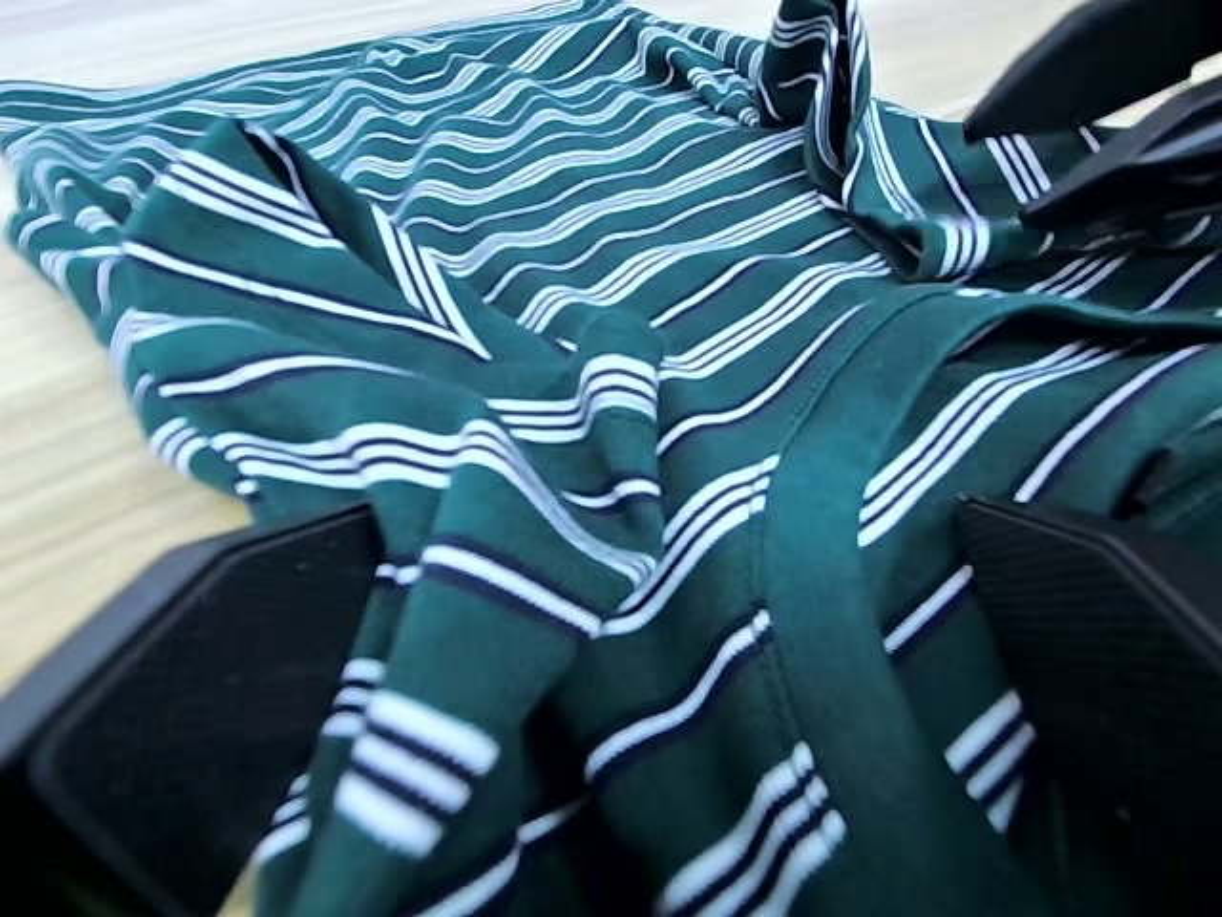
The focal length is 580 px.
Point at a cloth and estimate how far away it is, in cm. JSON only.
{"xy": [659, 325], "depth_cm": 15.2}
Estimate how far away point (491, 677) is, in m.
0.070
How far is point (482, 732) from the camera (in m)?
0.067
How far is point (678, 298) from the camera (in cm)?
15.9
